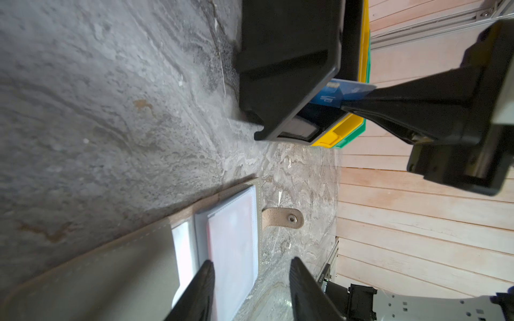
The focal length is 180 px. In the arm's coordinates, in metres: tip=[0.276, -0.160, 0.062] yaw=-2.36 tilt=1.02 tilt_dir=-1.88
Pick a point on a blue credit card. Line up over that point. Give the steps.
Blue credit card: pixel (340, 90)
Going straight down, the gripper lands at: (198, 247)
Error right in the picture ~ 0.094 m
Error up in the picture ~ 0.105 m
Picture right, in the arm's axes = (cos(yaw), sin(yaw)) = (cos(-2.36), sin(-2.36)) = (-0.710, -0.704)
Picture up, in the arm's axes = (-sin(yaw), cos(yaw)) = (0.704, -0.710)
Move = error right * picture right + error up * picture up = 0.094 * (-0.710, -0.704) + 0.105 * (0.704, -0.710) = (0.007, -0.141) m
Goal = tip + move = (0.276, -0.160) + (0.007, -0.141) = (0.283, -0.301) m
Length of the move = sqrt(0.007**2 + (-0.141)**2) = 0.141 m
Lined up already (within 0.02 m)? 0.141 >= 0.02, so no
